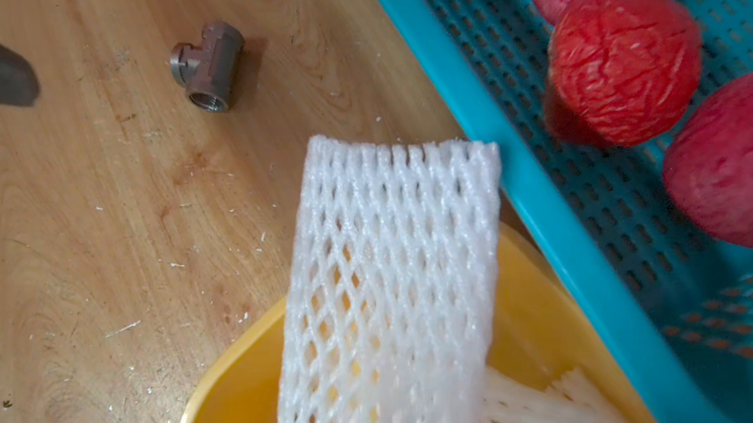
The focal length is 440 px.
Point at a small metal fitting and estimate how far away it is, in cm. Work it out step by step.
Pixel: (202, 67)
Opposite edges: (170, 56), (234, 70)
Apparent size = √((234 − 170)² + (70 − 56)²) = 66 px
Real size ≈ 3.9 cm
Depth = focal length × real size / apparent size = 440 × 3.9 / 66 = 26.0 cm
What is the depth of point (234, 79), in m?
0.28
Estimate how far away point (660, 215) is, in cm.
22.3
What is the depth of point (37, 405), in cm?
24.3
